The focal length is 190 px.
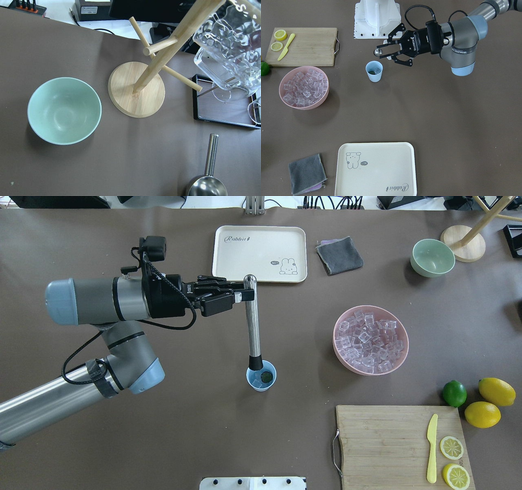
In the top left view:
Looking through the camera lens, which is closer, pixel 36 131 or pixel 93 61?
pixel 36 131

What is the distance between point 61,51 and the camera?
45.9 centimetres

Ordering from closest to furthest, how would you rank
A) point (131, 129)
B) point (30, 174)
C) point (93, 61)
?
point (30, 174) → point (131, 129) → point (93, 61)

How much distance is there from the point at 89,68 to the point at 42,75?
0.108 metres

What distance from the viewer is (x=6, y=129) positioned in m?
0.370

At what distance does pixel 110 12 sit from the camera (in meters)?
0.487

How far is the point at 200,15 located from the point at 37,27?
39.6cm

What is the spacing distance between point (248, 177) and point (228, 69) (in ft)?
1.303

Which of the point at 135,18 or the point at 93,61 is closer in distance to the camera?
the point at 93,61

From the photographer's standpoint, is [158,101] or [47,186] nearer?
[47,186]

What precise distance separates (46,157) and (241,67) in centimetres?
36.7

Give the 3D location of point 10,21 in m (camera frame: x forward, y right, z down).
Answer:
(0.448, -0.287, -0.182)

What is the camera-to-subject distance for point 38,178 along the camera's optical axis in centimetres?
35.9

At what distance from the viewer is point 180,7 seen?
1.638 ft

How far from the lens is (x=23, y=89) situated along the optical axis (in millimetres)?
404

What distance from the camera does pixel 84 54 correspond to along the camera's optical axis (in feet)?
1.552

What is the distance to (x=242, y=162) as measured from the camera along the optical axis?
0.498 metres

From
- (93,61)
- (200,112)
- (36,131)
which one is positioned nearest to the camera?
(36,131)

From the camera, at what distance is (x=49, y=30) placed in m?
0.468

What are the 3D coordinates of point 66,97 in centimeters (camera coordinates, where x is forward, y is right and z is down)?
(40.2, -13.8, 0.0)

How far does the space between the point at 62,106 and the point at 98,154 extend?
128mm

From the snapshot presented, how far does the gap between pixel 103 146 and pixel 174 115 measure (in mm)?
197

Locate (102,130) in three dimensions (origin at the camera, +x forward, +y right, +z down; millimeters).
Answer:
(422, -65, 75)
